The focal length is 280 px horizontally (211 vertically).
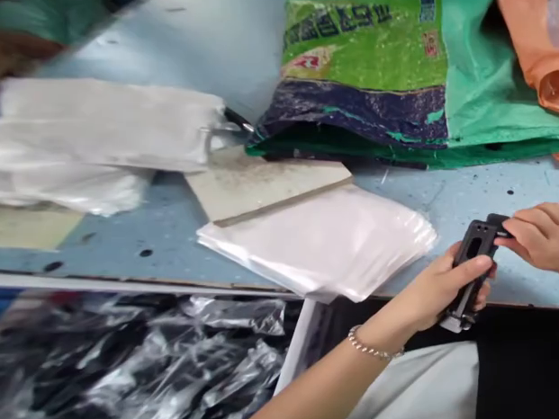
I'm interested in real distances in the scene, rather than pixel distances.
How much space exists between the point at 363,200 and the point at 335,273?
14.4 centimetres

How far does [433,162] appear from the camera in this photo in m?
0.455

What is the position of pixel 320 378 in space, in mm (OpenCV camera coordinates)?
(27, 203, 296)

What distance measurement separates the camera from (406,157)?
1.560ft

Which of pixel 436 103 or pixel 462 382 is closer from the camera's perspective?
pixel 462 382

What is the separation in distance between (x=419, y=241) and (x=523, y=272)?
176 millimetres

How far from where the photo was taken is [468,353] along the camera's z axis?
0.354 meters

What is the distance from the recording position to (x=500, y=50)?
419 mm

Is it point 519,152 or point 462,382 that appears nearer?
point 462,382

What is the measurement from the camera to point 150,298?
0.973 m

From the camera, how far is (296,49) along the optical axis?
2.138ft

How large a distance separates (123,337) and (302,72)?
2.684ft

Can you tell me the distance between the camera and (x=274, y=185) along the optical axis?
52.5 cm

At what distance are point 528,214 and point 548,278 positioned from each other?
0.740ft

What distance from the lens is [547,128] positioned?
33.0cm

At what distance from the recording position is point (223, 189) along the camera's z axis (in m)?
0.549

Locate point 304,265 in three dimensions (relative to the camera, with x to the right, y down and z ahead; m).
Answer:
(0.022, 0.100, 0.459)

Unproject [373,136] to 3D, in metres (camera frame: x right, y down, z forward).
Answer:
(0.101, -0.132, 0.407)

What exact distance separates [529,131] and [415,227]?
0.274 meters

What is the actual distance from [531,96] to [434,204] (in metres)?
0.339
